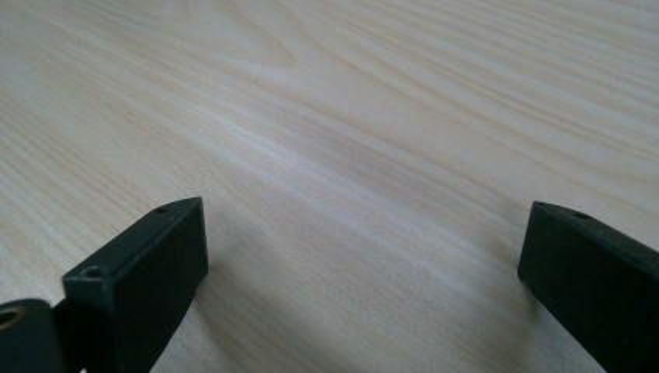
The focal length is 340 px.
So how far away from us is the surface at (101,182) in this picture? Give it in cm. It's about 11.2 centimeters away.
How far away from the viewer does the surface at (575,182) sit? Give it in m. Its depth is about 0.112 meters.
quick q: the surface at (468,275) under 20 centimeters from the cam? yes
